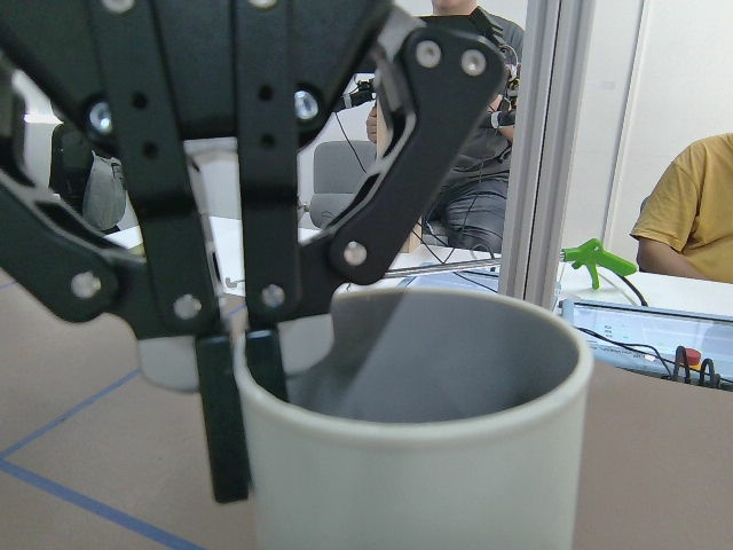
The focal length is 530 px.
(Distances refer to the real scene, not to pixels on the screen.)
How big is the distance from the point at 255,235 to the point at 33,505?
1.446 feet

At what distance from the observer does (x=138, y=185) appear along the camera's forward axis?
0.101 m

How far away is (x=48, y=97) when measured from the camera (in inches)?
3.94

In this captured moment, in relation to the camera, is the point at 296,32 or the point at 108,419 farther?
the point at 108,419

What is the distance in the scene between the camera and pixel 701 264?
1.362 m

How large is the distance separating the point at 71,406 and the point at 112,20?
556mm

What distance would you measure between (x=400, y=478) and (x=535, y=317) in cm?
7.4

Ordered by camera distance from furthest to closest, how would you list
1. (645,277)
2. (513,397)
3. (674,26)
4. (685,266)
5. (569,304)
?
(674,26) → (685,266) → (645,277) → (569,304) → (513,397)

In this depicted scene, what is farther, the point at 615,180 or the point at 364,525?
the point at 615,180

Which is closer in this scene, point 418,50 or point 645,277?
point 418,50

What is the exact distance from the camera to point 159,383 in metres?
0.116

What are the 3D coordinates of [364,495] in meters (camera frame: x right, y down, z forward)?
(-0.001, 0.039, 0.093)

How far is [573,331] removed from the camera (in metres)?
0.135

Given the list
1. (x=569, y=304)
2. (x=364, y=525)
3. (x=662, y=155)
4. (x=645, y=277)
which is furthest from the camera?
(x=662, y=155)

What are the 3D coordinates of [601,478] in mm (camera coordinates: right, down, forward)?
(200, 176, 453)

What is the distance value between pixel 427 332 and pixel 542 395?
39mm

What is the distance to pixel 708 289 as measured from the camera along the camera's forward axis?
1.116 meters

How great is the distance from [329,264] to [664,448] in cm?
49.5

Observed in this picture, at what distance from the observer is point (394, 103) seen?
0.404ft

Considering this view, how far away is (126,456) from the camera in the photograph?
47.6 centimetres

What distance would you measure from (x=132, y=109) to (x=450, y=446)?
0.273 ft

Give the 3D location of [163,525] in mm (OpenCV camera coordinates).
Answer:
(-156, 193, 404)

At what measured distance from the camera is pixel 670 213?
1423mm
